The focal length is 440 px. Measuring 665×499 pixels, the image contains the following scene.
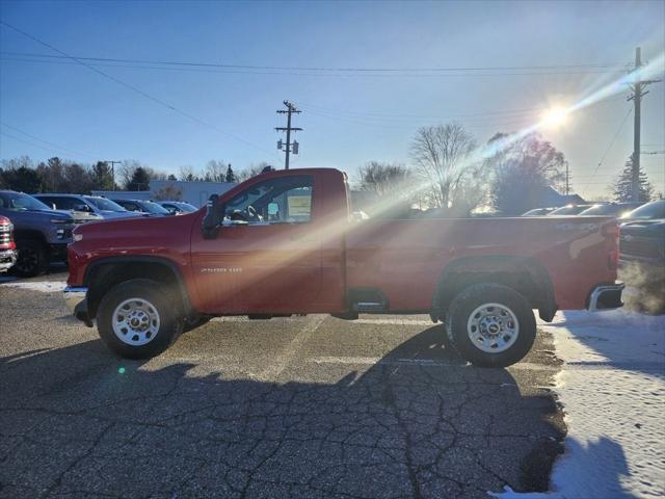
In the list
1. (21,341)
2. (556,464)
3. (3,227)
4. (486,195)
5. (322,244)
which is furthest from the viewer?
(486,195)

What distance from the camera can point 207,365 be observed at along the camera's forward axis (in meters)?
4.62

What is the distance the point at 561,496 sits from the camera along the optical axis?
2.47 m

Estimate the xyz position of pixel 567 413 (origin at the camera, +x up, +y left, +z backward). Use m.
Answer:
(-1.30, -1.87, -3.47)

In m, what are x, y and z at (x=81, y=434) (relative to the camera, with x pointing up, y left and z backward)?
(-1.36, 1.85, -3.21)

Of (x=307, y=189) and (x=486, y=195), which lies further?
(x=486, y=195)

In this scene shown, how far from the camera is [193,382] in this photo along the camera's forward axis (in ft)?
13.7

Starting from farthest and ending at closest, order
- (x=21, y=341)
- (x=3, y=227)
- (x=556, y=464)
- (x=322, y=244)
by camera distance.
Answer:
(x=3, y=227), (x=21, y=341), (x=322, y=244), (x=556, y=464)

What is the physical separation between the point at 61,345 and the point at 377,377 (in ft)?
12.7

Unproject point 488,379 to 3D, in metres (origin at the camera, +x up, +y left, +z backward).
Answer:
(-1.26, -1.51, -4.21)

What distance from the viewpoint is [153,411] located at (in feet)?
11.7

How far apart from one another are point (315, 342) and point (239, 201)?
6.46 feet

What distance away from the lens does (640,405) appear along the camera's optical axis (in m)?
3.55

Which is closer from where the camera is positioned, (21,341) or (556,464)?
(556,464)

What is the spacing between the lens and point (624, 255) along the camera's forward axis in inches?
373

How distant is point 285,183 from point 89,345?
312 centimetres

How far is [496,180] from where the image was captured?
55.1 m

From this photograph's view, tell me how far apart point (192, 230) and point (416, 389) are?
9.19 feet

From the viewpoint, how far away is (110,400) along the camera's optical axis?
3.77m

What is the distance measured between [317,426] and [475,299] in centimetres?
206

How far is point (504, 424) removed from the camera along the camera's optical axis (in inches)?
131

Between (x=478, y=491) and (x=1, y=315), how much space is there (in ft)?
23.7

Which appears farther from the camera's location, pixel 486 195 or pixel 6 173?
pixel 6 173
